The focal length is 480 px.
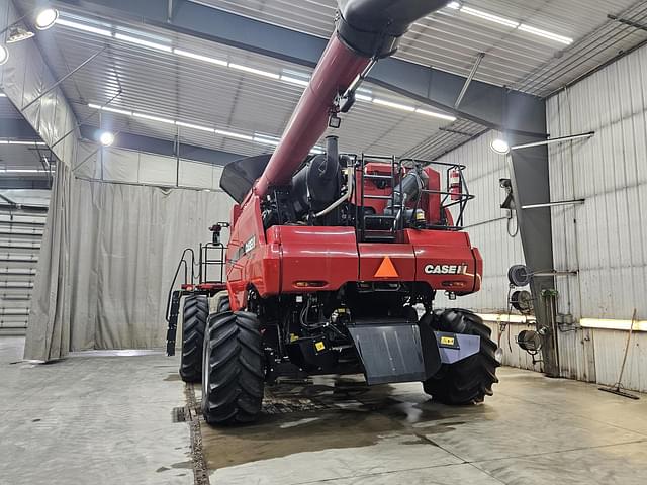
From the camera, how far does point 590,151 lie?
770cm

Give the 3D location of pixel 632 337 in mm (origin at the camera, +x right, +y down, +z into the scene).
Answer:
(4389, 1358, 6801)

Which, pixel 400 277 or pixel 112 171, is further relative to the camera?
pixel 112 171

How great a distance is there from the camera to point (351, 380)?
24.1 ft

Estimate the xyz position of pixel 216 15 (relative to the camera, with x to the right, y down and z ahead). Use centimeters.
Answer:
(-159, -338, 712)

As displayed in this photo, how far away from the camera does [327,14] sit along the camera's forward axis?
7102 mm

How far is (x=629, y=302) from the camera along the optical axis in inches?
270

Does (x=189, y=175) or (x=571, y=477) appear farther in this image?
(x=189, y=175)

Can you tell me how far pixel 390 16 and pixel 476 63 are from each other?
560 centimetres

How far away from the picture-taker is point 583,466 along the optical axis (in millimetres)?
3398

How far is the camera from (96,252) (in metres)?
11.9

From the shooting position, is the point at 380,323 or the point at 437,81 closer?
the point at 380,323

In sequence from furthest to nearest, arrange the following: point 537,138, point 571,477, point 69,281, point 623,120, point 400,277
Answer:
point 69,281 → point 537,138 → point 623,120 → point 400,277 → point 571,477

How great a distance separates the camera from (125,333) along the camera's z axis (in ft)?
39.1

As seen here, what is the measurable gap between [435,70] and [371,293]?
16.4 feet

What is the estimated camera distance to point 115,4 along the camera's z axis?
21.8 ft

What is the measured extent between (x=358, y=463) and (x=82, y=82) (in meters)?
9.93

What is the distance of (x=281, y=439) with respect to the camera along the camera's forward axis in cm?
415

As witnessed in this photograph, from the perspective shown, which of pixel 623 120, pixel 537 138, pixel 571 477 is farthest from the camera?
pixel 537 138

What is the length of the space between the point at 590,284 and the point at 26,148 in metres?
10.0

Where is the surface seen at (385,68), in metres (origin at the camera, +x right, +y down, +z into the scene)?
(1.03, -2.88, 7.89)

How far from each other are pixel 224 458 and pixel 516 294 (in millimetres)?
6699

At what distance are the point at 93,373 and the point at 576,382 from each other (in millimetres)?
8023
